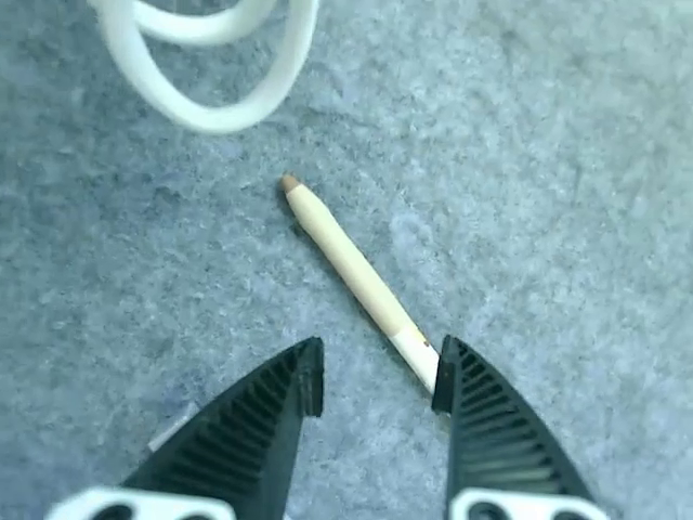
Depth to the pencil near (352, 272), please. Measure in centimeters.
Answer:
17.5
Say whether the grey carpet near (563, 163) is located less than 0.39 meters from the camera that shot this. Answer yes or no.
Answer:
yes
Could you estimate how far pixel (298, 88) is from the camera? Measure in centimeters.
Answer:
17.7
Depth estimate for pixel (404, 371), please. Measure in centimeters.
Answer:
18.7
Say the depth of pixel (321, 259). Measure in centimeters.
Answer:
18.1
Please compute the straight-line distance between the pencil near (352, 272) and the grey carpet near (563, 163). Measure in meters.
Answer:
0.094
